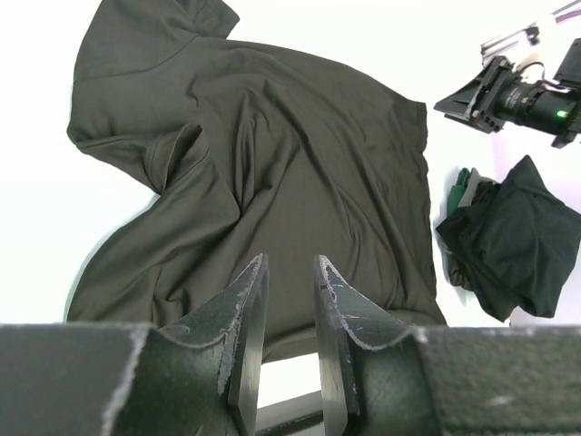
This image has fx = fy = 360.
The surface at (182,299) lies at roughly 15.0 inches from the camera.
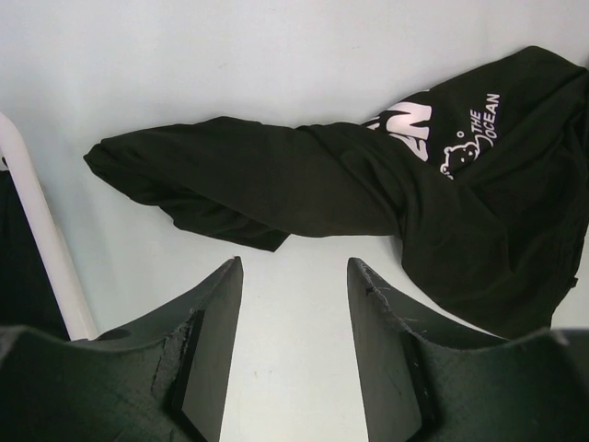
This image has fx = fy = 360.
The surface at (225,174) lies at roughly 12.9 inches from the camera.
